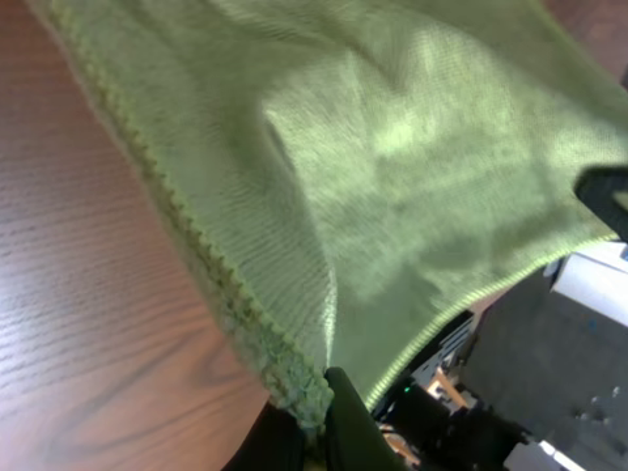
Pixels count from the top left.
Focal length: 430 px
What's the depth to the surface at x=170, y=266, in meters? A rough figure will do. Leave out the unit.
0.24

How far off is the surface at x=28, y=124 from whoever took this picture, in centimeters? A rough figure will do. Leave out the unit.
16

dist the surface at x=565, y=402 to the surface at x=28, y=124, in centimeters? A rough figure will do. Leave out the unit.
409

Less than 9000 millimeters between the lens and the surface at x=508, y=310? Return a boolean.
True

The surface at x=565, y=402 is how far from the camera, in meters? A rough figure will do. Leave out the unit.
3.38

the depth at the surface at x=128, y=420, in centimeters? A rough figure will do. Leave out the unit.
27

